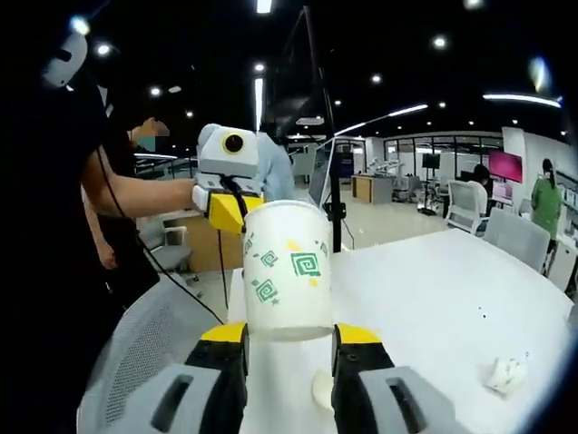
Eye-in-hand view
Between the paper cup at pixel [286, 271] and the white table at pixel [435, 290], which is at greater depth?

The white table

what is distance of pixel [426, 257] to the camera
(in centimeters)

56 centimeters

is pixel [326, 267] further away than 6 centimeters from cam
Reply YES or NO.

YES

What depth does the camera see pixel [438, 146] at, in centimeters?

438 centimeters

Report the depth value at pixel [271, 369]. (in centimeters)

25 centimeters

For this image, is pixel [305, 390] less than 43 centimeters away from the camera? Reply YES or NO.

YES

